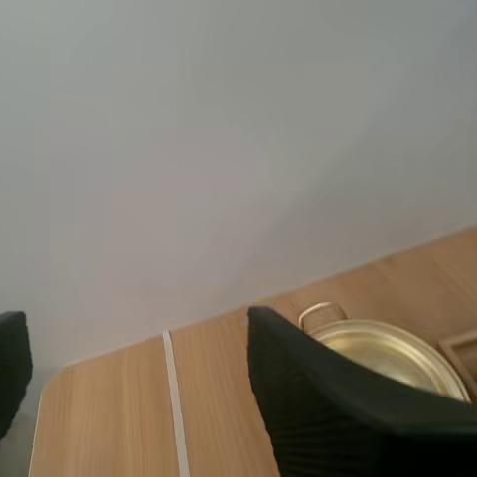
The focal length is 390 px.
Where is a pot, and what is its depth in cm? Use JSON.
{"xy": [381, 347], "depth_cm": 39.4}
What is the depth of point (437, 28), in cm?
33.8
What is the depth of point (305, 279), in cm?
55.3
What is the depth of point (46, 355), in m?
0.594
